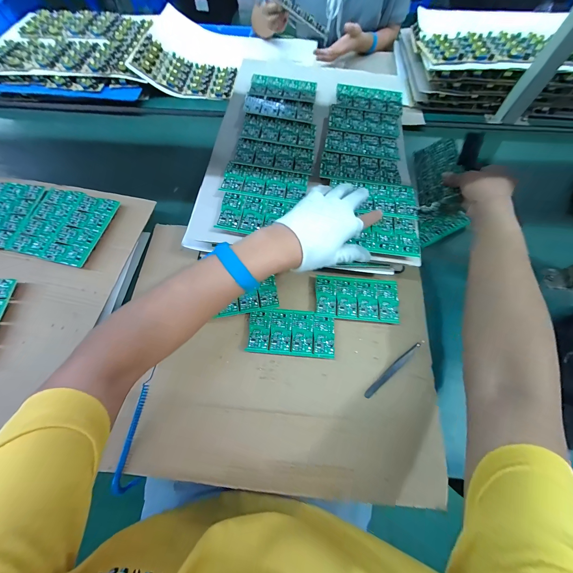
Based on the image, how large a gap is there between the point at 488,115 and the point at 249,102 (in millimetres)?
600

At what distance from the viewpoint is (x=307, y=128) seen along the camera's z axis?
463 millimetres

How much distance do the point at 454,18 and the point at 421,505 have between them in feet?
3.64

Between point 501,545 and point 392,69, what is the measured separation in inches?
39.81

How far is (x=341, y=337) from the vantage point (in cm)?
40.2

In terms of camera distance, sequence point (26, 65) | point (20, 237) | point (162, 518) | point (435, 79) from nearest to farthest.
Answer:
1. point (162, 518)
2. point (20, 237)
3. point (435, 79)
4. point (26, 65)

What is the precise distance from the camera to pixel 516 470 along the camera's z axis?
20.3 cm

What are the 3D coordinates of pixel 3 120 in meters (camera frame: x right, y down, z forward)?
(-0.798, -0.469, 0.688)

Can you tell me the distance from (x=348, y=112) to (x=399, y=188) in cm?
21.2

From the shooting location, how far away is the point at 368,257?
0.35 metres

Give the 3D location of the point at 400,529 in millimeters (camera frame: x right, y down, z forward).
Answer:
(156, 333, 333)

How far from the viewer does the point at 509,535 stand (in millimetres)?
182

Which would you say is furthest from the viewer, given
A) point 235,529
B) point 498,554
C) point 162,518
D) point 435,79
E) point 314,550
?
point 435,79

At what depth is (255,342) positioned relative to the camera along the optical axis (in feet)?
1.25

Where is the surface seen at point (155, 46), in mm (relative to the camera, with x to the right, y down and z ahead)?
(-366, -672, 682)

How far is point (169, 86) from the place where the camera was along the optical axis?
26.07 inches

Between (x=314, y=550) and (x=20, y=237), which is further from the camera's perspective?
(x=20, y=237)

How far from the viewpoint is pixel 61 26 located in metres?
0.75

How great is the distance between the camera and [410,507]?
34.0 cm

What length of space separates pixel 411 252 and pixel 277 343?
0.24 metres

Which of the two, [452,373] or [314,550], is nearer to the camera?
[314,550]

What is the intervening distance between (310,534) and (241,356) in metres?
0.23

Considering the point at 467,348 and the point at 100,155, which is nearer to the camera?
the point at 467,348
